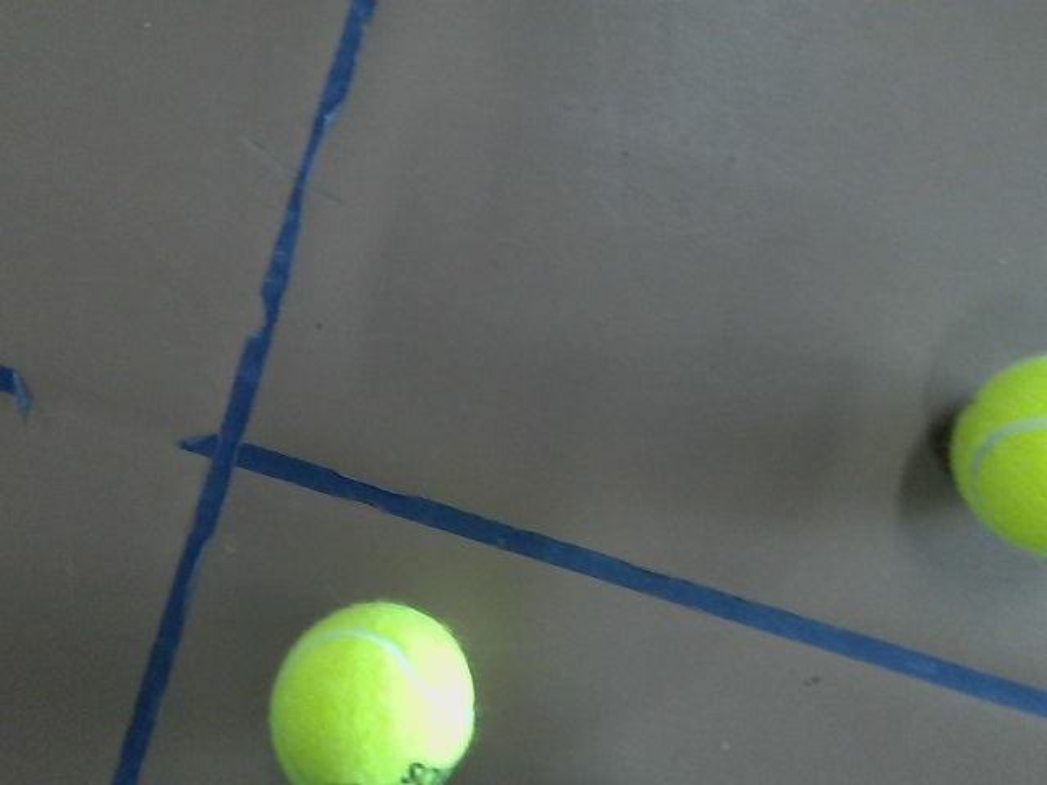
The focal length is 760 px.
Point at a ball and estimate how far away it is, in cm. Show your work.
Position in the image: (372, 687)
Edges: (272, 693), (473, 693)
Apparent size = 473 − 272 = 201 px
Physical size ≈ 6.6 cm
Depth = focal length × physical size / apparent size = 760 × 6.6 / 201 = 25.0 cm
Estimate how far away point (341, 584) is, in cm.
30.0
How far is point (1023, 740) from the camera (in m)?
0.29
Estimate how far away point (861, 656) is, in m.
0.29
